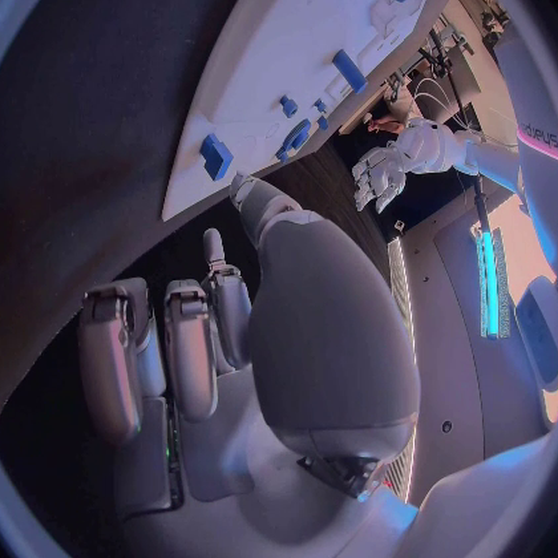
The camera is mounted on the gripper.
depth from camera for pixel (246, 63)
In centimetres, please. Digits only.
7

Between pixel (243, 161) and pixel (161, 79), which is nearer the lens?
pixel (161, 79)

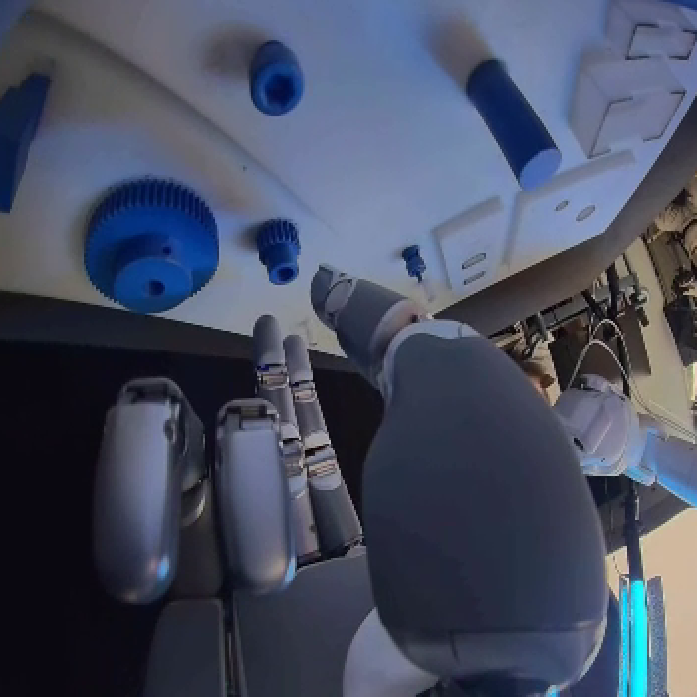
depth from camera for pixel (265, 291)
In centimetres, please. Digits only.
18

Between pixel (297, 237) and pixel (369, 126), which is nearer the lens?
pixel (369, 126)

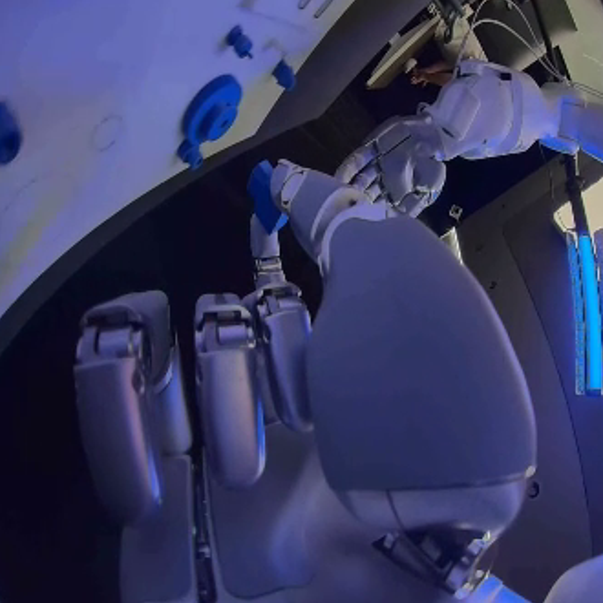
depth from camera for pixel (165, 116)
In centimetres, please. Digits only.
15

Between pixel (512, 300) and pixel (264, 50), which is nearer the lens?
pixel (264, 50)

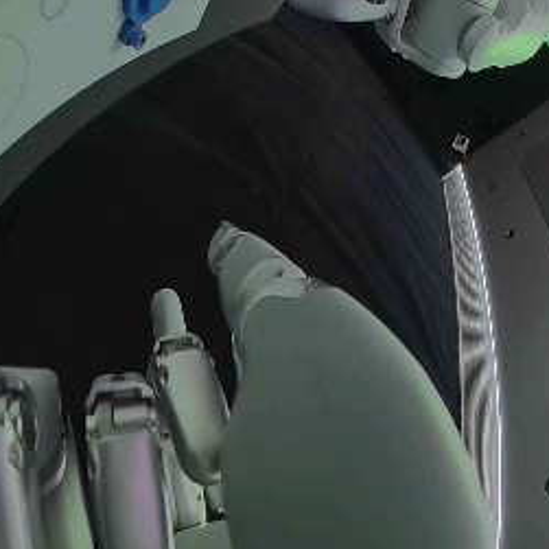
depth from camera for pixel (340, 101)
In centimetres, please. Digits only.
171

